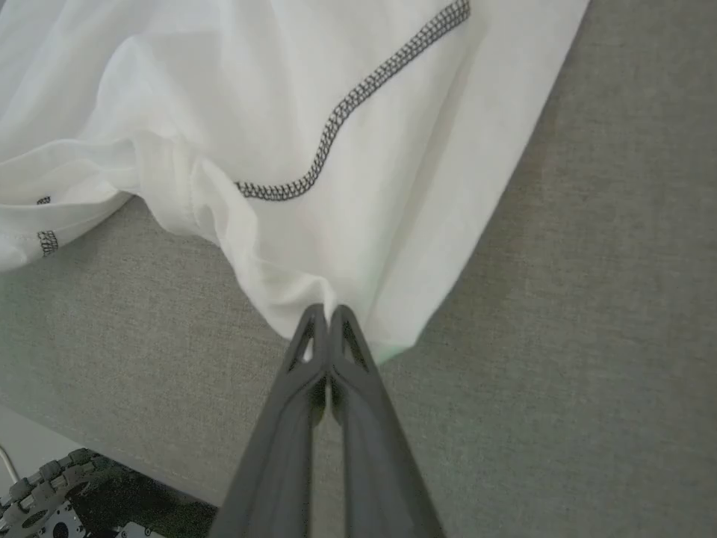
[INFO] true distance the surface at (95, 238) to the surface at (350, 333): 17 centimeters
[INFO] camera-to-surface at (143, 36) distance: 17 centimeters
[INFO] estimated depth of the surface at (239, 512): 5 centimeters
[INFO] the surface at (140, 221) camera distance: 18 centimeters
